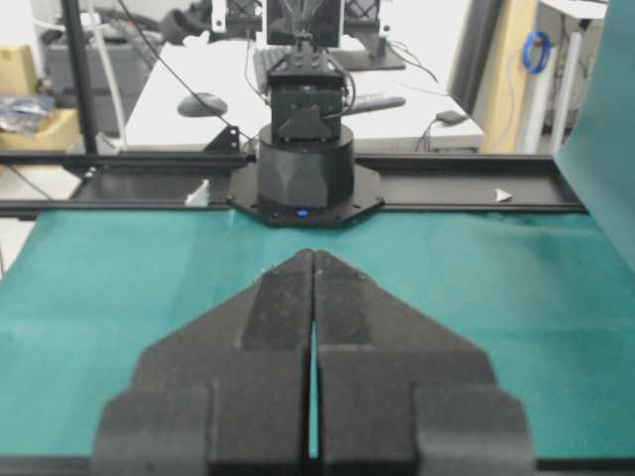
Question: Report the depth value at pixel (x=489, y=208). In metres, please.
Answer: It's 0.830 metres away.

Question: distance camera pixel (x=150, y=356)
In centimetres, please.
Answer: About 9.1 centimetres.

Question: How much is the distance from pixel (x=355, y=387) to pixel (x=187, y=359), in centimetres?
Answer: Around 2.4 centimetres, point to point.

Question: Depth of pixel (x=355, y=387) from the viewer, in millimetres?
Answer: Depth: 90 millimetres.

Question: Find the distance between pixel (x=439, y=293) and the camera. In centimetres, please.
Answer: The depth is 67.1 centimetres.

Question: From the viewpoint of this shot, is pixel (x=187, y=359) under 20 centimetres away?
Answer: yep

